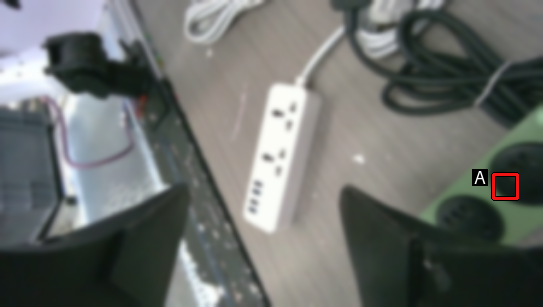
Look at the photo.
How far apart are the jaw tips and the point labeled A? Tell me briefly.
I'd put it at 5.7 in.
